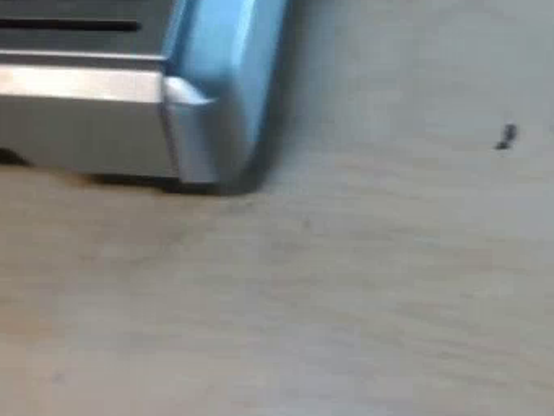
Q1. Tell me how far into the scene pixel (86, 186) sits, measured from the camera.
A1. 0.406 m

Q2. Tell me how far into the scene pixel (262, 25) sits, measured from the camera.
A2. 0.385 m

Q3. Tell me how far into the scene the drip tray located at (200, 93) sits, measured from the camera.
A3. 0.354 m

